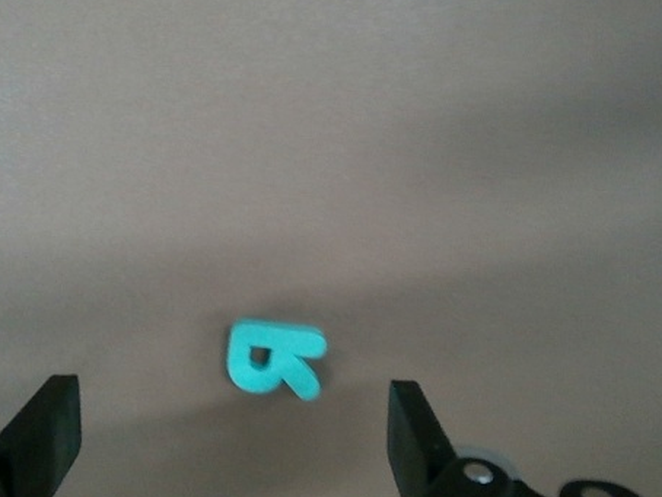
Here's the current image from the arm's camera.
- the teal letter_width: 3.0 cm
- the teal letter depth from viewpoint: 20.2 cm
